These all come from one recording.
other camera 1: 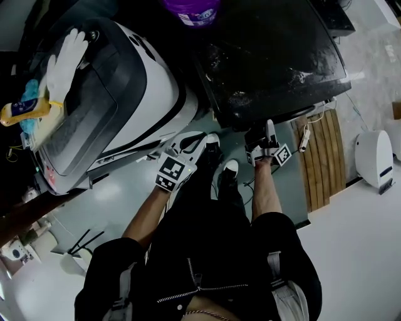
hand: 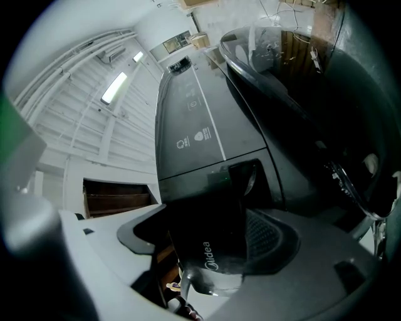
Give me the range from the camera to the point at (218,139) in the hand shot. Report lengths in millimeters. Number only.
94
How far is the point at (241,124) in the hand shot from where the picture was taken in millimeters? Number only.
89
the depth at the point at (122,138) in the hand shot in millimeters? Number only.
1648
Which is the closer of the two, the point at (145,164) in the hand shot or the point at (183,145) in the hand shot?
point at (183,145) in the hand shot
